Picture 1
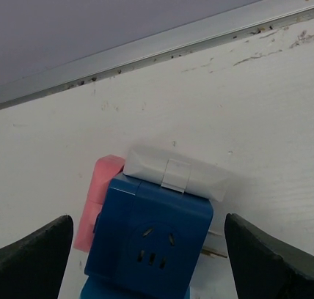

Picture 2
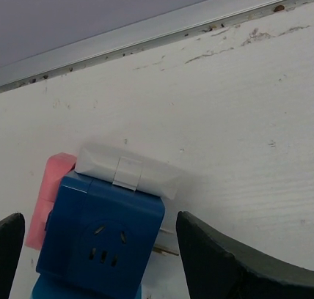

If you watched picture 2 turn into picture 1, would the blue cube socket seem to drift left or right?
right
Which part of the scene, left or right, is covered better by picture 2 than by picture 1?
right
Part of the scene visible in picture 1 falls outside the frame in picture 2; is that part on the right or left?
left
